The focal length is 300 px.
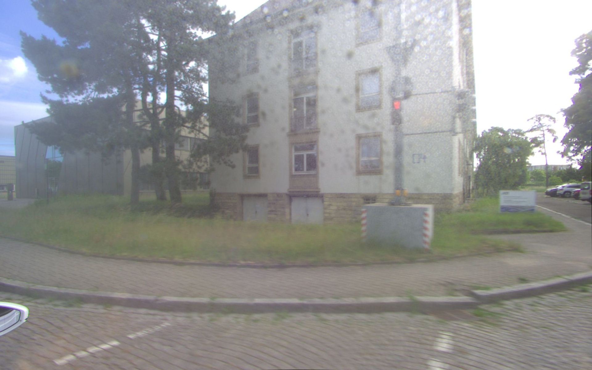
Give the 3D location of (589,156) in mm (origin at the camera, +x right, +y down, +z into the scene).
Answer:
(35043, -3910, 36262)

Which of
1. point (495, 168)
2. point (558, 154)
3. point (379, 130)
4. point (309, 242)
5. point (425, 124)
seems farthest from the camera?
point (558, 154)

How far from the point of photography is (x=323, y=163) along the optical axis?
1833 cm

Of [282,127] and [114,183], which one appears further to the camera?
[114,183]

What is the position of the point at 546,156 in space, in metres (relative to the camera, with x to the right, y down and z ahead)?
(57.33, -7.60, 69.47)

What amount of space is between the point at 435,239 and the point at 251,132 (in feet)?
53.8

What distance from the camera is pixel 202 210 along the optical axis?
21528 millimetres

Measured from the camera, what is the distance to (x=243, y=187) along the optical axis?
2161 centimetres

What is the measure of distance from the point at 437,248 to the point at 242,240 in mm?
4356

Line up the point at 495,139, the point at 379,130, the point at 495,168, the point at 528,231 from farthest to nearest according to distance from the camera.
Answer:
1. the point at 495,168
2. the point at 495,139
3. the point at 379,130
4. the point at 528,231

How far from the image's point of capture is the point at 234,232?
8.09 meters

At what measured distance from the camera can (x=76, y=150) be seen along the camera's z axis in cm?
1342

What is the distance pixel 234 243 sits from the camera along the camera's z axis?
688 centimetres

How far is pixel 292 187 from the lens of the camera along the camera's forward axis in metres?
19.4

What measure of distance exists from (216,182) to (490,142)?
25.5 m

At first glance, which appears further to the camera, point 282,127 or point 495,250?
point 282,127

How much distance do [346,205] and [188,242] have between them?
11952 millimetres

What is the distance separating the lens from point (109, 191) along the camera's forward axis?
30987mm

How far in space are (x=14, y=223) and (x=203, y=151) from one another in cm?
762

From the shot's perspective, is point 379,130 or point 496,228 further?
point 379,130

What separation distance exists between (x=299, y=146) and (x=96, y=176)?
2434 centimetres

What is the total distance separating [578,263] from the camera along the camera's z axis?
19.9ft

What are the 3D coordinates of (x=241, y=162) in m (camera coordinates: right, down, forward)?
(-3.91, -1.92, 21.70)
